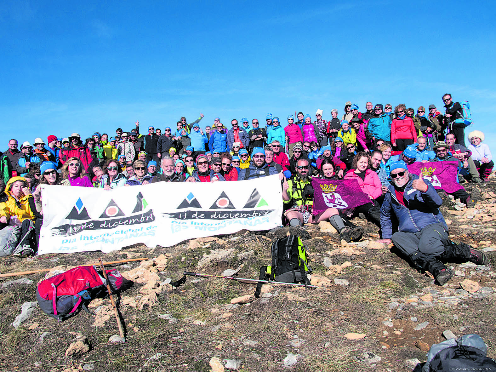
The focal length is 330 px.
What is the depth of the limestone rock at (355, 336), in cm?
349.6
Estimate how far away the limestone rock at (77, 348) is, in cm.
356.4
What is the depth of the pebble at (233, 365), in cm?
323.0
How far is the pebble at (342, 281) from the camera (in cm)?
480.1
